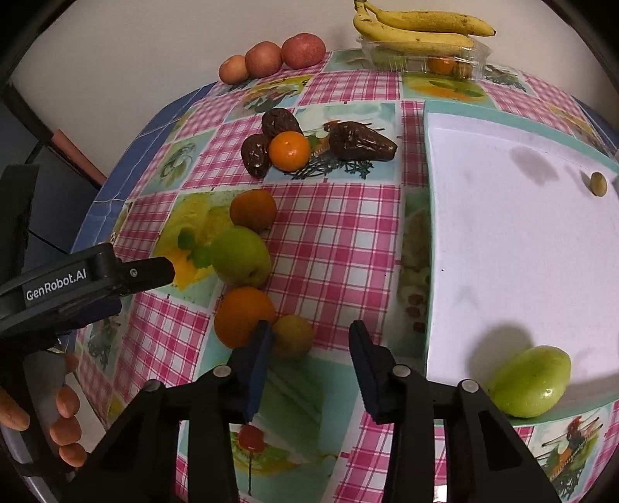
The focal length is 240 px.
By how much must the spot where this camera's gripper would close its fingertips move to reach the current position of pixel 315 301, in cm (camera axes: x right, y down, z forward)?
(0.4, -1.4, 2.1)

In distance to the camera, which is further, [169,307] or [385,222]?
[169,307]

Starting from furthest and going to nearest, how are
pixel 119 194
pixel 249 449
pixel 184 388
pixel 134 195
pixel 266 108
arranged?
1. pixel 119 194
2. pixel 134 195
3. pixel 266 108
4. pixel 249 449
5. pixel 184 388

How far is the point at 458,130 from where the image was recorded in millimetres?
159

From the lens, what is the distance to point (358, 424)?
112 millimetres

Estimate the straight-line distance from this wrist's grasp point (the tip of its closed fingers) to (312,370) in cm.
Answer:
2.6

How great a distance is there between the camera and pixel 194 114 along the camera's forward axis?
0.35 meters

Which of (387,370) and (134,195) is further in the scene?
(134,195)

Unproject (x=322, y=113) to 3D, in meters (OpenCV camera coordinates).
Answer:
(0.016, -0.169, 0.224)

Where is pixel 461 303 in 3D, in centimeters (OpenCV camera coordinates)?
(9.0, 2.2, 11.8)

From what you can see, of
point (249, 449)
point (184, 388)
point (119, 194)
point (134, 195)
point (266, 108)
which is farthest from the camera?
point (119, 194)

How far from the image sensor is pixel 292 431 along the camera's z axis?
119 mm

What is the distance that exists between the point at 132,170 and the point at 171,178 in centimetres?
22.1

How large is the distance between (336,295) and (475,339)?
3.60 inches

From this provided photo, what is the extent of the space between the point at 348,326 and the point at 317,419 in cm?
6.1

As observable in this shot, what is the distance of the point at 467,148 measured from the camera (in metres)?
0.15

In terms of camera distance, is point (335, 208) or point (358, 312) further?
point (335, 208)

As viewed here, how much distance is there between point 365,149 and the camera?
0.17 m

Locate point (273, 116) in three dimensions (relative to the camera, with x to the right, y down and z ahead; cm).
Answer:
(-3.5, -14.9, 20.2)

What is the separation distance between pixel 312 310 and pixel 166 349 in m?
0.13

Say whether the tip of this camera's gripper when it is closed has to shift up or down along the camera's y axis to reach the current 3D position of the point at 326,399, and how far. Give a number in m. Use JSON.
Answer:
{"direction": "down", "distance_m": 0.042}

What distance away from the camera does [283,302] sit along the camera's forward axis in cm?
15.6

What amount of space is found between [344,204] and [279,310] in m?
0.09

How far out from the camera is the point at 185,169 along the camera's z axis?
270 millimetres

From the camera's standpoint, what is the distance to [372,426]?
10.9cm

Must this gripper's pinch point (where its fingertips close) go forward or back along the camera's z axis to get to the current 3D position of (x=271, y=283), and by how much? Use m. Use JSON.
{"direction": "forward", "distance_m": 0.036}

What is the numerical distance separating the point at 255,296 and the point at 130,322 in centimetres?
18.1
